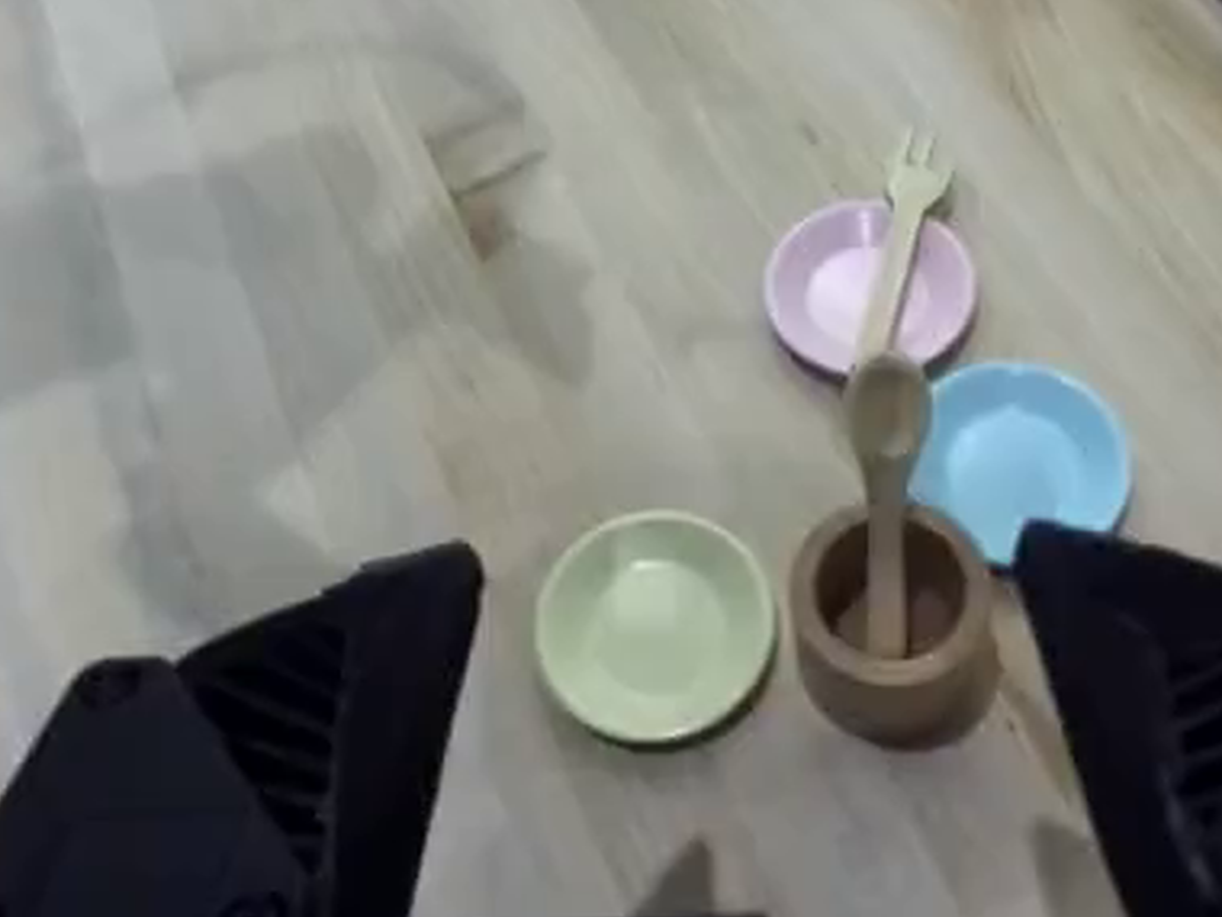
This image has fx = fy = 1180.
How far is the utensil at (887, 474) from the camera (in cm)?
34.3
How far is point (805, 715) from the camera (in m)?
0.38
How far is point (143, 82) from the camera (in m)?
0.54
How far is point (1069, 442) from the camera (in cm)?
41.0
